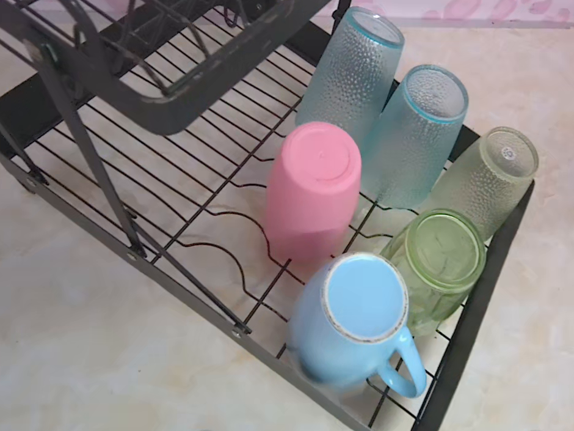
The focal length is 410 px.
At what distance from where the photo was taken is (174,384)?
0.35 m

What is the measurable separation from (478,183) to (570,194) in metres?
0.23

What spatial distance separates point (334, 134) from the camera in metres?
0.31

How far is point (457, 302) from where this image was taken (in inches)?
11.51

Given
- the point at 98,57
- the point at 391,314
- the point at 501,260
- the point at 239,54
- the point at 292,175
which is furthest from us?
the point at 501,260

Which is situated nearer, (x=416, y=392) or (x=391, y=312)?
(x=391, y=312)

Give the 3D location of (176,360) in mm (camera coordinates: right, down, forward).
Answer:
(-86, 111, 357)

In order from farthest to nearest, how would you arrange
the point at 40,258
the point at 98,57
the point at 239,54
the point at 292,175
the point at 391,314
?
1. the point at 40,258
2. the point at 292,175
3. the point at 391,314
4. the point at 239,54
5. the point at 98,57

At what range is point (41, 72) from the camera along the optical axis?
0.586 ft

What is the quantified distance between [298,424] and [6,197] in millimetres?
311

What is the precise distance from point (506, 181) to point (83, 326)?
0.36 m

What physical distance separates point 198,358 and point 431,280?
0.662 ft

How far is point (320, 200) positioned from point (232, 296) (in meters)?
0.12

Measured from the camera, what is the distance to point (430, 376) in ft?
1.16

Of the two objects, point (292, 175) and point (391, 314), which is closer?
point (391, 314)

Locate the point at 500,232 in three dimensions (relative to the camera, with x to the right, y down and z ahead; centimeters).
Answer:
(21.8, 1.6, 38.4)

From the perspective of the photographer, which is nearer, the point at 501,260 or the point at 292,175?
the point at 292,175

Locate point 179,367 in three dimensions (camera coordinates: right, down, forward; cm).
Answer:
(-8.3, 11.5, 35.4)

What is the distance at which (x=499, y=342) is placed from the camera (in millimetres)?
374

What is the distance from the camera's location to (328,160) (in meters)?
0.30

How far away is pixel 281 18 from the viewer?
7.15 inches

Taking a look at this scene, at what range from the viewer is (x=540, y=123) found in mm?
505

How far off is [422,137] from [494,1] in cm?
42.2
